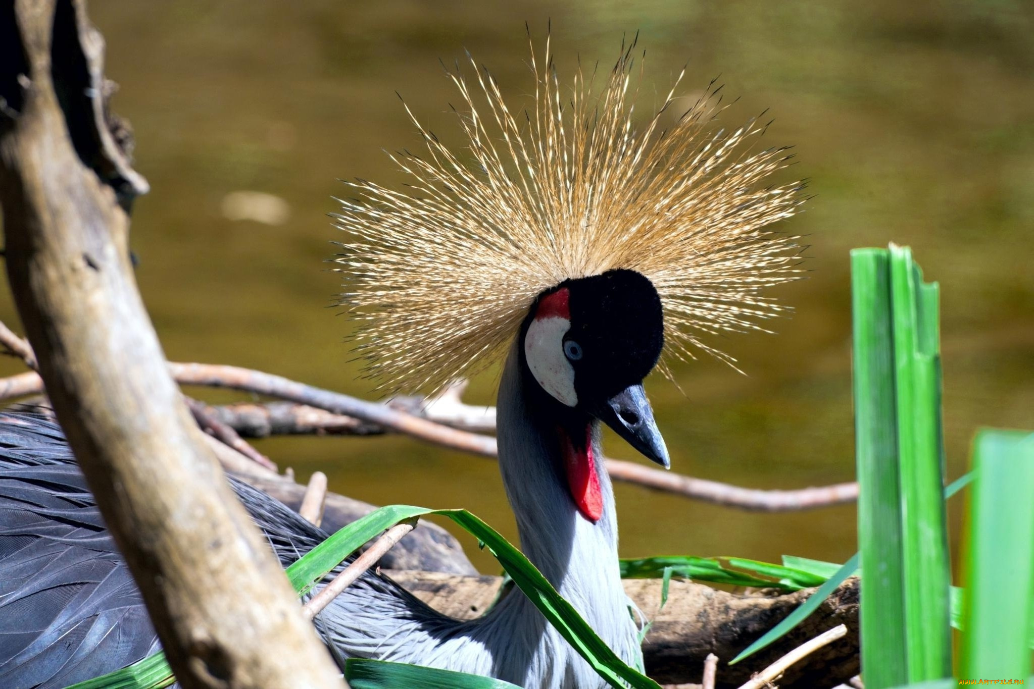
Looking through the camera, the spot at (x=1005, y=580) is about 23 in away.
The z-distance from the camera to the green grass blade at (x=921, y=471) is 25 in.
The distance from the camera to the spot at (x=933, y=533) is 25 in.
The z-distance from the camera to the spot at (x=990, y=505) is 23 in.
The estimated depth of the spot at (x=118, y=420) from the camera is 23 in.
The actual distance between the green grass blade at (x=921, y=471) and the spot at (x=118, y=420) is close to 13 in.
